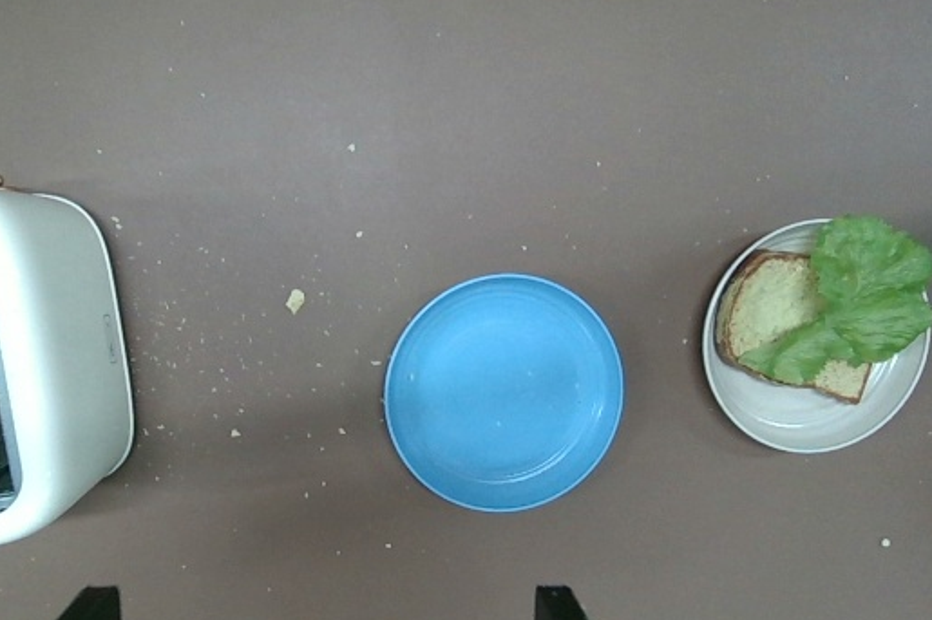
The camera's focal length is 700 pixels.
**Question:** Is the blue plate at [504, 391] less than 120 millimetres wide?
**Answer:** nope

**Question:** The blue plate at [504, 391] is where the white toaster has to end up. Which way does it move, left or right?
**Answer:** right

